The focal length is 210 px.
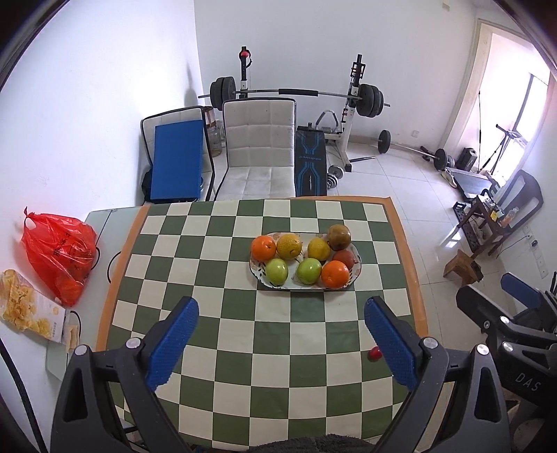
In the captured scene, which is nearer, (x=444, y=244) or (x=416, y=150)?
(x=444, y=244)

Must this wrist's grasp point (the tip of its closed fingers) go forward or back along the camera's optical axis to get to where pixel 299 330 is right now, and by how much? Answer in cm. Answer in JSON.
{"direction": "forward", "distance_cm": 31.1}

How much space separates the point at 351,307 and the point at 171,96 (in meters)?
1.753

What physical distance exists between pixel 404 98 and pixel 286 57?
1382 millimetres

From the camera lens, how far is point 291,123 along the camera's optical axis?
1041 millimetres

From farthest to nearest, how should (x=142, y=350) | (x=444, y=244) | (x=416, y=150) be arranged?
(x=416, y=150), (x=444, y=244), (x=142, y=350)

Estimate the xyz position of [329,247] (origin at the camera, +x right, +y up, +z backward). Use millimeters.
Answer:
(121, -28, -511)

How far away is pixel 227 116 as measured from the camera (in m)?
1.010

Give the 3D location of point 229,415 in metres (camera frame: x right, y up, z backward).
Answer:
(-0.107, -0.376, -0.322)

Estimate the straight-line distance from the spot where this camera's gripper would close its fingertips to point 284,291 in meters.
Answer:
0.378

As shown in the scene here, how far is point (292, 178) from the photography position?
1.183 meters

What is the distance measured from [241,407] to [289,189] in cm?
101.5

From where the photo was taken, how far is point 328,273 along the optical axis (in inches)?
17.83

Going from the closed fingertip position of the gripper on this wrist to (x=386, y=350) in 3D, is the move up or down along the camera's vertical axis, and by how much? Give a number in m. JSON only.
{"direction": "down", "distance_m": 0.018}

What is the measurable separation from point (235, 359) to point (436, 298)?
1466mm

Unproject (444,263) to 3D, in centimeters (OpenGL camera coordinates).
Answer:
(133.5, -22.2, -135.2)

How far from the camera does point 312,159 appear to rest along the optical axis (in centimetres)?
172.2

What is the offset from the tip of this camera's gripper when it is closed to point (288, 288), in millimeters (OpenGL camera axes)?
(19, -82, -342)

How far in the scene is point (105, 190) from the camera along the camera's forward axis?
2.445 feet

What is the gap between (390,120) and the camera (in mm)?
2013

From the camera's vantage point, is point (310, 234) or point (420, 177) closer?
point (310, 234)

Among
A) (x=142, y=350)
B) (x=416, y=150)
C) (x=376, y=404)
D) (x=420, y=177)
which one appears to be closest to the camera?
(x=142, y=350)

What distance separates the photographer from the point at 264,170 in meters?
1.227

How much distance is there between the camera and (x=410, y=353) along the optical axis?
6.3 cm

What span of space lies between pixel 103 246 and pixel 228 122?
883 millimetres

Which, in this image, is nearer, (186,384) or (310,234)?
(186,384)

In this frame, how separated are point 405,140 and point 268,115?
6.977ft
